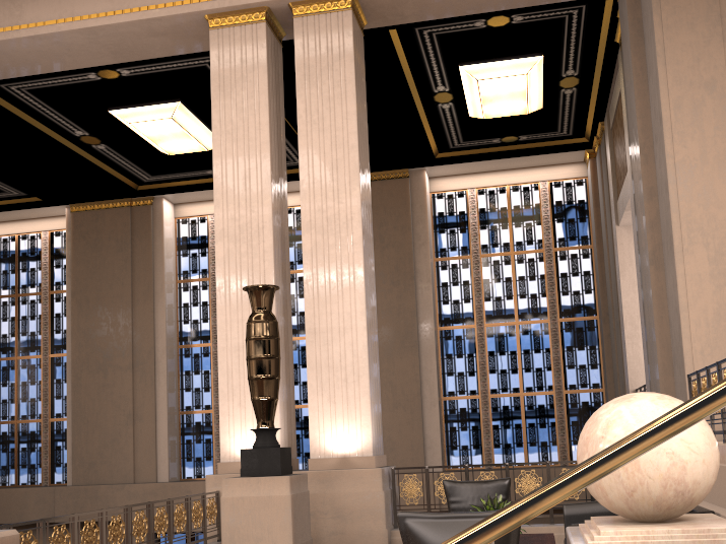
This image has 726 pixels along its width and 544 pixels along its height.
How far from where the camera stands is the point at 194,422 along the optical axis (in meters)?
17.7

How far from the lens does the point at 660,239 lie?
30.8ft

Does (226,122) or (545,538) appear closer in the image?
(545,538)

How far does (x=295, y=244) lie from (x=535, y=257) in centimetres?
470

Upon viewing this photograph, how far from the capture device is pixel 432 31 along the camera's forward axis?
469 inches

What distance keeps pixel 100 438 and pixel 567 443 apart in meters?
8.95

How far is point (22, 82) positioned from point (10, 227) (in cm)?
717

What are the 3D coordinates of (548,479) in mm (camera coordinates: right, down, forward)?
(1944, 2173, 9254)

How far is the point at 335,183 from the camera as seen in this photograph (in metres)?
10.2

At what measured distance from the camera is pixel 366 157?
35.0 feet

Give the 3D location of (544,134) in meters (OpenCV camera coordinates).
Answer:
(3.19, -2.40, 15.99)

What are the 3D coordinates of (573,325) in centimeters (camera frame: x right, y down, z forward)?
(389, 100, 1660)

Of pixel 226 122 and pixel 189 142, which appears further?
pixel 189 142

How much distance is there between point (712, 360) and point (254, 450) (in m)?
4.37

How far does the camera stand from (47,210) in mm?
18606

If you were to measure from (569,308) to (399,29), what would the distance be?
7031mm

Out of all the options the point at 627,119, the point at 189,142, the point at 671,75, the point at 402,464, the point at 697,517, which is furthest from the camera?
the point at 402,464

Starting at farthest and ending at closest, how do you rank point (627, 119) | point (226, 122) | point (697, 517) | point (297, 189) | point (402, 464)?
point (297, 189), point (402, 464), point (627, 119), point (226, 122), point (697, 517)

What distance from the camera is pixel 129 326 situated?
693 inches

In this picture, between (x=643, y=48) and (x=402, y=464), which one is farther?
(x=402, y=464)

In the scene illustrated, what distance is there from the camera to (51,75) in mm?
12249

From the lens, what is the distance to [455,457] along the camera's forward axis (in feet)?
54.4

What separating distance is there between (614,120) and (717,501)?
915 cm
